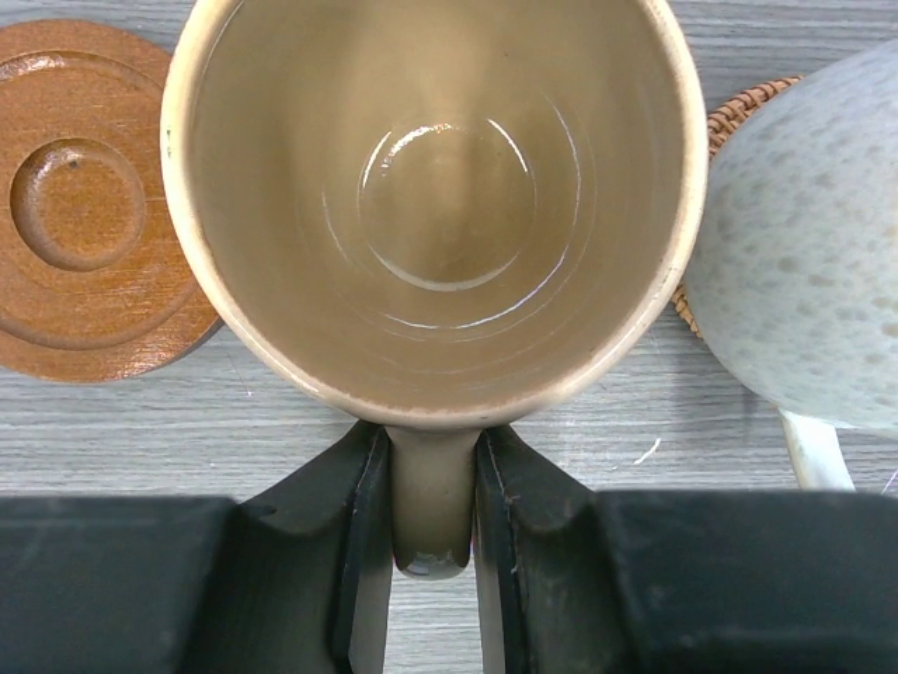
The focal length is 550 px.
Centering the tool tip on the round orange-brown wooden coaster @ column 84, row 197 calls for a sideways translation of 0.110 m left.
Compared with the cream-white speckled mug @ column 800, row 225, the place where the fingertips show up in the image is lower.
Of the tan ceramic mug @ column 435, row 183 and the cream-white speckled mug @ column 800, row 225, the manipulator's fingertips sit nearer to the tan ceramic mug.
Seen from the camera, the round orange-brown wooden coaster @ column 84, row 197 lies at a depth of 0.171 m.
